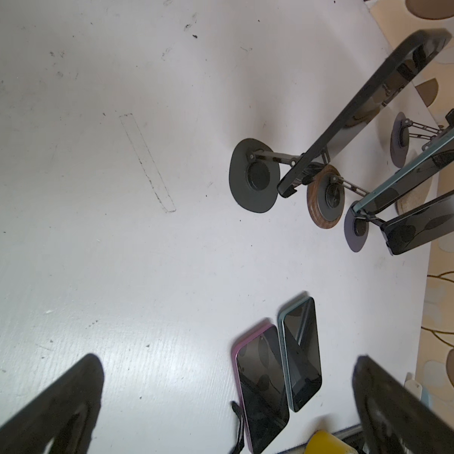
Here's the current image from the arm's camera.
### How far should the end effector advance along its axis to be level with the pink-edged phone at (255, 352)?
roughly 14.6 centimetres

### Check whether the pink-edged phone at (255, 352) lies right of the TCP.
yes

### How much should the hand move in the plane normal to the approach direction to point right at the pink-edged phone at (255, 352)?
right by 3.4 centimetres, down by 17.7 centimetres

